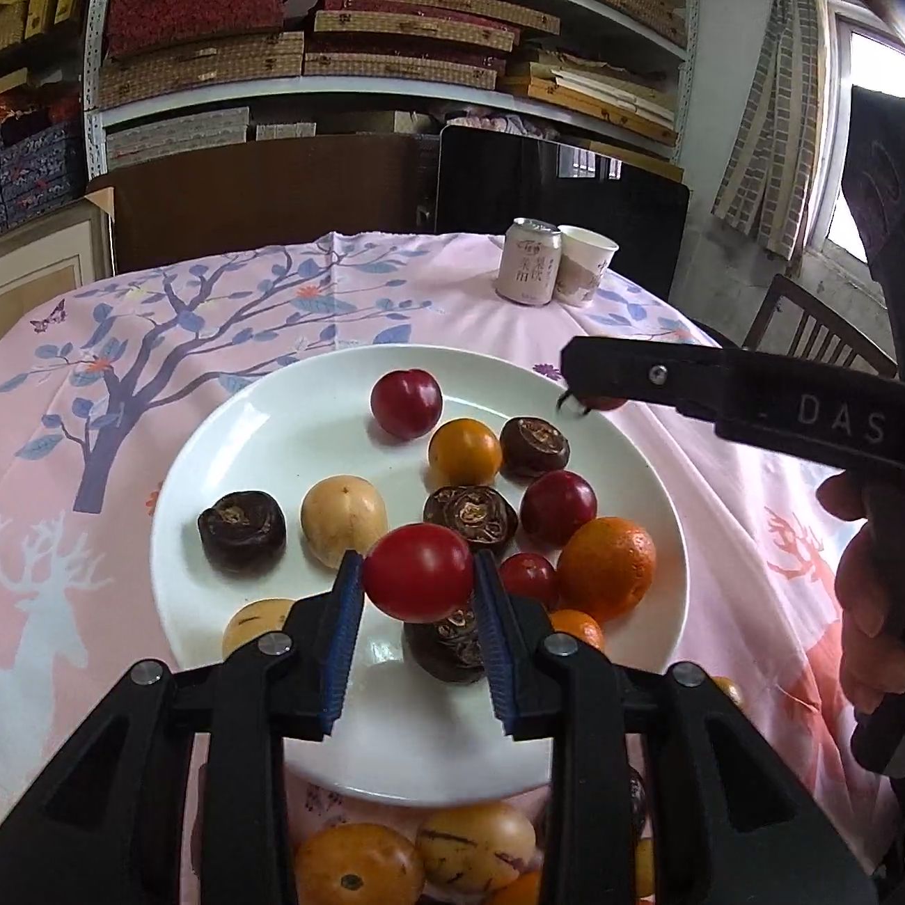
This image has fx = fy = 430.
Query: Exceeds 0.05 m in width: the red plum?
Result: no
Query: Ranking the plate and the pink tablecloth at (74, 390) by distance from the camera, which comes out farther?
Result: the pink tablecloth
